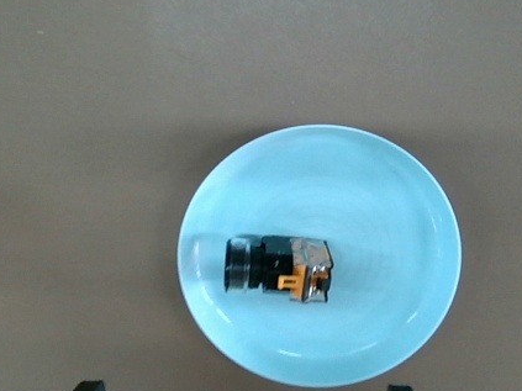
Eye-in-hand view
Query: Could you tell me whether the plate would fit into a gap 10 centimeters wide?
Result: nope
Query: What's the z-distance of the plate from the camera?
Result: Approximately 31.6 centimeters.
